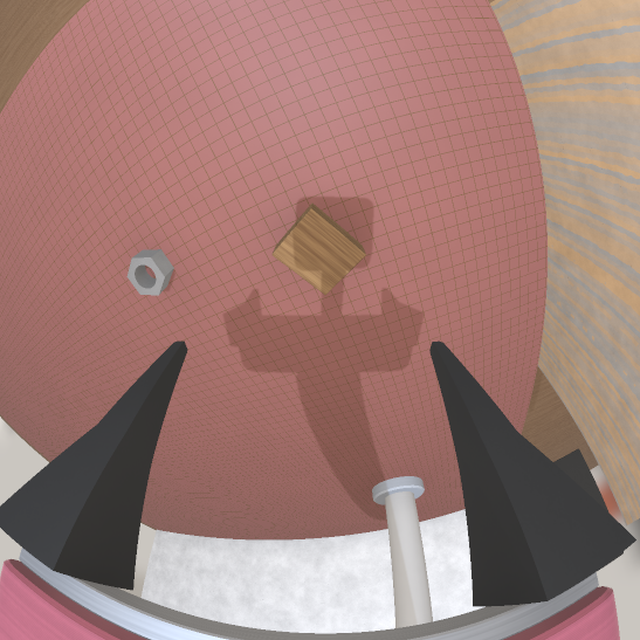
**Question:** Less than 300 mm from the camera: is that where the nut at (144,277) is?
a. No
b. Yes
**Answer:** b

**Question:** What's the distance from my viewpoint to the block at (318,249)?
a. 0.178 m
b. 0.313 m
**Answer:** a

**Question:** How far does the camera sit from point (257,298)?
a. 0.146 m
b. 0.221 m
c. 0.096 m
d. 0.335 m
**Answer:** b

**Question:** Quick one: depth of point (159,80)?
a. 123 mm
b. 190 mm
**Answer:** a

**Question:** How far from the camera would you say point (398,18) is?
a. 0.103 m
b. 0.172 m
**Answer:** a

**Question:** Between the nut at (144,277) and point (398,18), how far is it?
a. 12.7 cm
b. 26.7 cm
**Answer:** b

